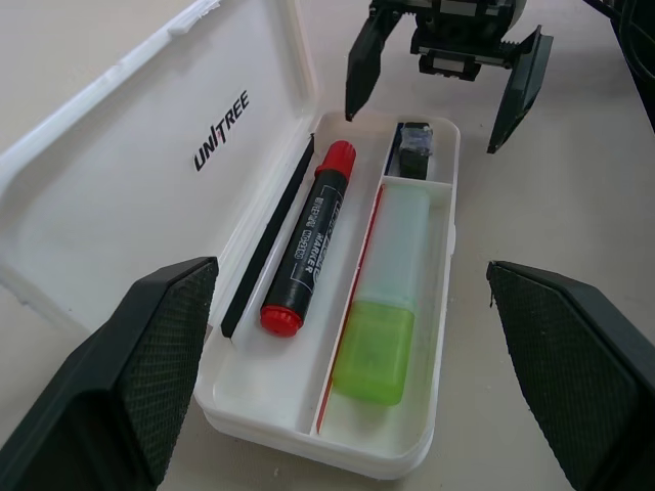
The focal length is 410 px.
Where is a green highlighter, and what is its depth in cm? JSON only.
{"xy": [384, 308], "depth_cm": 17.3}
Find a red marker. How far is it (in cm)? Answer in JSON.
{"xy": [308, 238], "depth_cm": 19.0}
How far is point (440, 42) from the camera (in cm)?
22.5
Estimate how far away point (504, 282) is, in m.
0.094
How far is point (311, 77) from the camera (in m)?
0.249
